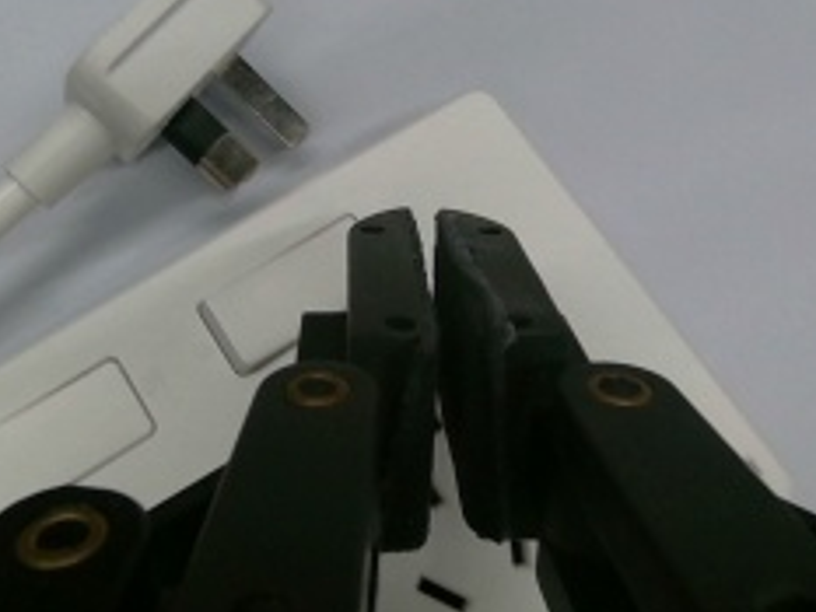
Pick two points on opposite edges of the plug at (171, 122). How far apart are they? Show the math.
True size ≈ 3.4 cm
Edges: (95, 43), (233, 187)
Size in the image = √((233 − 95)² + (187 − 43)²) = 199 px
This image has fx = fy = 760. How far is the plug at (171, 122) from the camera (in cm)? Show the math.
Depth = focal length × true size ÷ size in the image = 760 × 3.4 ÷ 199 = 13.0 cm
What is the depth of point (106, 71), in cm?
12.2
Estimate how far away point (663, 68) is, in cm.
16.7
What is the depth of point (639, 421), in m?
0.068
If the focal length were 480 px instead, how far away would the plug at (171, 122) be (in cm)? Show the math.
Depth = focal length × true size ÷ size in the image = 480 × 3.4 ÷ 199 = 8.2 cm
